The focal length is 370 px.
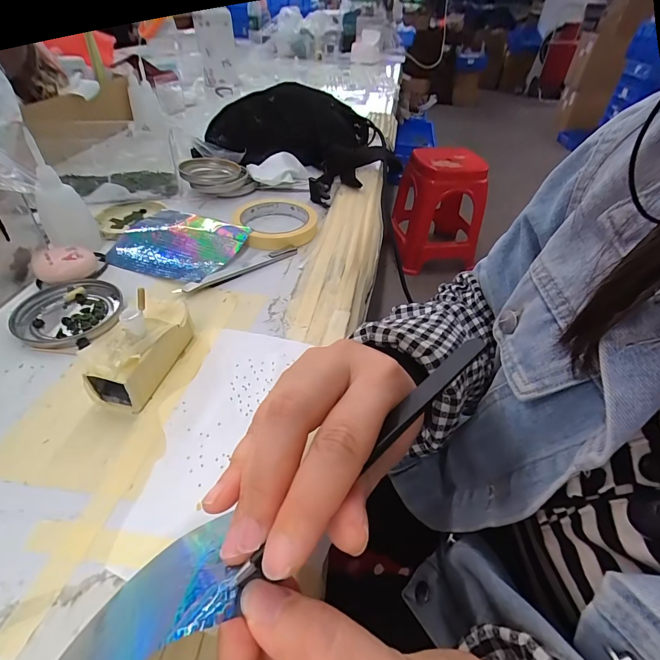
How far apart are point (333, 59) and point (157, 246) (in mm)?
1712

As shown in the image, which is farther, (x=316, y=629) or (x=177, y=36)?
(x=177, y=36)

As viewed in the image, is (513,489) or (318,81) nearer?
(513,489)

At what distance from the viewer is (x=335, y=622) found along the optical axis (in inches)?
4.47

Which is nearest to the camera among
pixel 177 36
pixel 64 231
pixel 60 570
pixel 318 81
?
pixel 60 570

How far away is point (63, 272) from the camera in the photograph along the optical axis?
32.6 cm

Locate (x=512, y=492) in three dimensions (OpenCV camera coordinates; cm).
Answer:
(11.7, 10.4, 23.6)

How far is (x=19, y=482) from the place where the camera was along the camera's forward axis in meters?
0.208

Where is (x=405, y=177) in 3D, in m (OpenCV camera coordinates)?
(0.363, -0.728, 1.757)

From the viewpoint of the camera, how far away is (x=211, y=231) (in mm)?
402

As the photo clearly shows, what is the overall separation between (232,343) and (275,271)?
0.108 m

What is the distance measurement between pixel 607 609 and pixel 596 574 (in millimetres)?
31

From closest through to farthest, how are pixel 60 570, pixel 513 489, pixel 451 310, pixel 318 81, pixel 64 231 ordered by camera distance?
pixel 60 570, pixel 513 489, pixel 451 310, pixel 64 231, pixel 318 81

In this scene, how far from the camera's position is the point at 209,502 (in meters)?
0.140

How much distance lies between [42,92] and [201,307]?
0.502 metres

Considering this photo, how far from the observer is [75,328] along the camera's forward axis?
0.299m

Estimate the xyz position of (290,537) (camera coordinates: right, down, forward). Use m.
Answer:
(-0.013, 0.066, 0.117)

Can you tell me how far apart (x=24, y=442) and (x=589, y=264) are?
1.152ft

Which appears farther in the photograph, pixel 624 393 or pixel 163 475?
pixel 163 475

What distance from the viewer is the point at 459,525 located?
285 mm

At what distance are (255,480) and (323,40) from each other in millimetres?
2136

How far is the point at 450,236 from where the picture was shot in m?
2.059

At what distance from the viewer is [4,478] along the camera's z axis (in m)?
0.209
